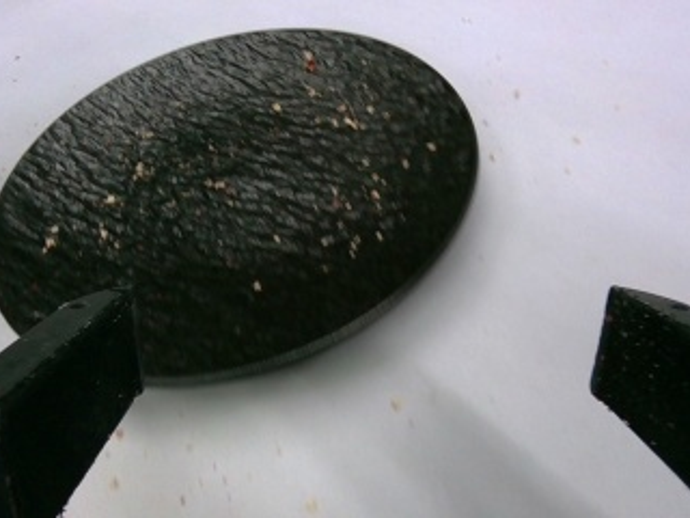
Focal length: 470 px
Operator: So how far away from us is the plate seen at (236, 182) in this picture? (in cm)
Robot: Approximately 21.2 cm.
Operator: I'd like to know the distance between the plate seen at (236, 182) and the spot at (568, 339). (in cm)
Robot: Approximately 14.8 cm.
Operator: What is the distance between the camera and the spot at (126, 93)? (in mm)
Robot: Roughly 248 mm from the viewpoint.
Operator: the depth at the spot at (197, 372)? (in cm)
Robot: I'd estimate 14.1 cm.
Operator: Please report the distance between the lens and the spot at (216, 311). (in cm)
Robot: Roughly 16.4 cm from the viewpoint.
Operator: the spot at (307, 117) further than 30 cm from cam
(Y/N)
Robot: N
